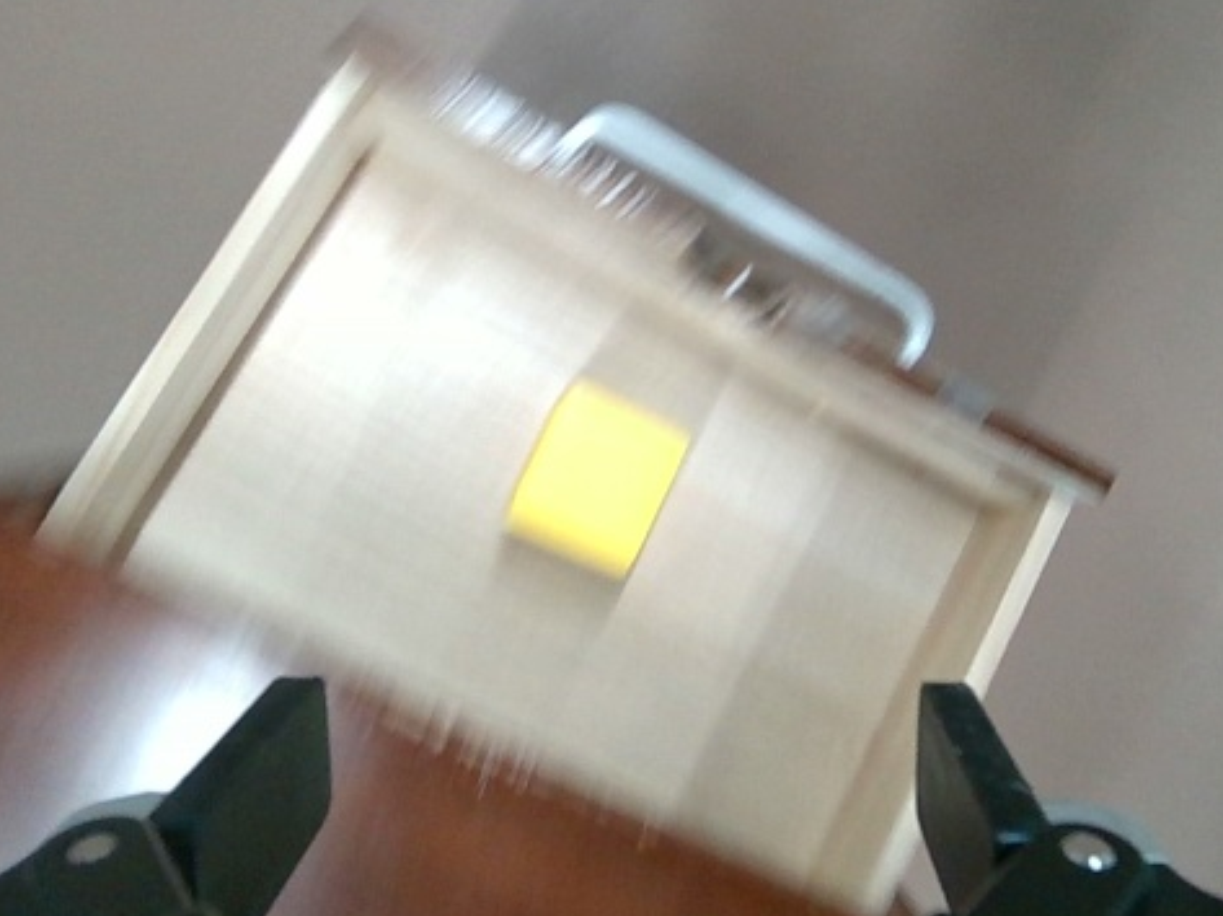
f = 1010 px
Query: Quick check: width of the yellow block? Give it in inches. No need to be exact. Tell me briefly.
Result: 2 inches wide.
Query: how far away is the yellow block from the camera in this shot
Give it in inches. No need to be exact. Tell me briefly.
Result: 14 inches, roughly.
